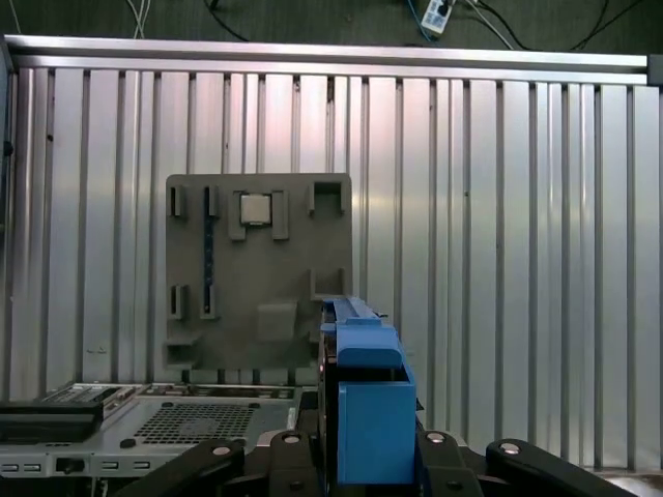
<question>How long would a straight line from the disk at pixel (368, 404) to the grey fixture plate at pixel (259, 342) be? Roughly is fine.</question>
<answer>Approximately 367 millimetres</answer>
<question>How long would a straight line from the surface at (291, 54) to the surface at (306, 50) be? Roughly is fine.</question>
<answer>Approximately 18 millimetres</answer>
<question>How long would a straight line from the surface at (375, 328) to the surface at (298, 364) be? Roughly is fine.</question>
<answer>Approximately 353 millimetres</answer>
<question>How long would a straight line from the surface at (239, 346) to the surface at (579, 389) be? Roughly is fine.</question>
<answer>Approximately 399 millimetres</answer>
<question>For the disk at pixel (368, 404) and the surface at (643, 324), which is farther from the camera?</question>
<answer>The surface at (643, 324)</answer>
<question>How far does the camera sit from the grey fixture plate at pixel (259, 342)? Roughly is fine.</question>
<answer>Approximately 460 millimetres</answer>
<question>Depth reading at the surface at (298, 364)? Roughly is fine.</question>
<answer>Approximately 461 millimetres</answer>
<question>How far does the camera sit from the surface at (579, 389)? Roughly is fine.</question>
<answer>Approximately 479 millimetres</answer>
